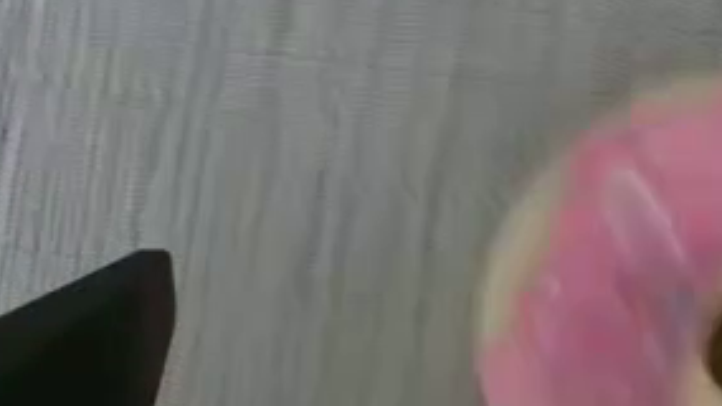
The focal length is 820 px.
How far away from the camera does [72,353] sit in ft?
0.271

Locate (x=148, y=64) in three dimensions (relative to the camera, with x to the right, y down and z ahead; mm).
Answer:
(-37, -25, 145)

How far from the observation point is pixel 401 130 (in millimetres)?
140

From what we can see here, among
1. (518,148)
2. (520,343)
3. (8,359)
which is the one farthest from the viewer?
(518,148)

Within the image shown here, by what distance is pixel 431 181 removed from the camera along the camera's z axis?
0.139 m

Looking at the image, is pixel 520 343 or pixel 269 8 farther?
pixel 269 8

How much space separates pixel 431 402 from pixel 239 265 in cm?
4.0

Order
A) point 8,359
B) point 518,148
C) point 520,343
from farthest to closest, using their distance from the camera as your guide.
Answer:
1. point 518,148
2. point 520,343
3. point 8,359

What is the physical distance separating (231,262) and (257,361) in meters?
0.018

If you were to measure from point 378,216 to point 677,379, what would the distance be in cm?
5.5

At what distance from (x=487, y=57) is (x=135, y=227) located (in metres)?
0.068

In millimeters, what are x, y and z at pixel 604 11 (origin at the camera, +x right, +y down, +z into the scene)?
(41, -32, 134)

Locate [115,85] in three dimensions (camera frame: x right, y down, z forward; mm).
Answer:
(-43, -21, 146)

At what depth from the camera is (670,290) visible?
0.108 m

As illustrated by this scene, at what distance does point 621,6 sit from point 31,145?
106 millimetres

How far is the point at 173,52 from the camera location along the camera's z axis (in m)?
0.145

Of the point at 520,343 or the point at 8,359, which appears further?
the point at 520,343

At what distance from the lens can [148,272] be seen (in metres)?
0.101

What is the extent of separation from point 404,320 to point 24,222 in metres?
0.070

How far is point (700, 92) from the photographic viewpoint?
0.379 feet

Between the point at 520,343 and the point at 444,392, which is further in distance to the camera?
the point at 444,392

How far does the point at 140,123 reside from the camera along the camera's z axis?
0.479 feet

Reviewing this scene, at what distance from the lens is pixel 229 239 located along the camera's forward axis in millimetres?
145
